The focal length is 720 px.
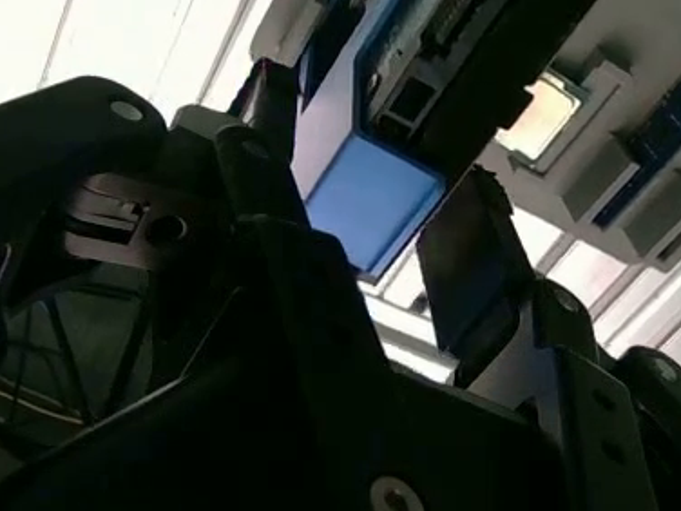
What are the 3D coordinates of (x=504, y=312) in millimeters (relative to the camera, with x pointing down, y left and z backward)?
(9, -27, -122)

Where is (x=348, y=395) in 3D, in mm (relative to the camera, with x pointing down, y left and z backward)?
(14, -1, -75)

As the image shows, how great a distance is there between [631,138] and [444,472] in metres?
0.251

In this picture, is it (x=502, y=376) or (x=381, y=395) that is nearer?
(x=381, y=395)

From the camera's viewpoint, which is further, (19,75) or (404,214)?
(19,75)

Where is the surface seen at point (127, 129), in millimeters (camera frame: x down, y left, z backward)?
(-17, 29, -97)

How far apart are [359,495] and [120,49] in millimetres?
263

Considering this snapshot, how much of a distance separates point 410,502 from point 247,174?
0.179ft

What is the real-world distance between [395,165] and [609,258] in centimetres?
24.3

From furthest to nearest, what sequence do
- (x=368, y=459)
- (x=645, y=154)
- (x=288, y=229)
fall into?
1. (x=645, y=154)
2. (x=288, y=229)
3. (x=368, y=459)

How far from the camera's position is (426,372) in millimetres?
392

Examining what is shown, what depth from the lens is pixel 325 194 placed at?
139 mm

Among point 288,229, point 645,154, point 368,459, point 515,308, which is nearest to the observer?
point 368,459

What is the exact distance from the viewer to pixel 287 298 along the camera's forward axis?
0.082m

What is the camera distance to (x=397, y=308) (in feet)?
1.204

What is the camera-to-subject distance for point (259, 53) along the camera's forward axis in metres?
0.276

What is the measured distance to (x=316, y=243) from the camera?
0.093 metres

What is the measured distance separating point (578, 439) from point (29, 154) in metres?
0.074

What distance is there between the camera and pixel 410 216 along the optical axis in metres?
0.142

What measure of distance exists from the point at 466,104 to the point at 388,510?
8.6 cm

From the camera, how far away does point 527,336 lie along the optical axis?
11.2 centimetres

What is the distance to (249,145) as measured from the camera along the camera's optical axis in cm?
11.2

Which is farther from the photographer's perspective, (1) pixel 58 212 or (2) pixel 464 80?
(2) pixel 464 80
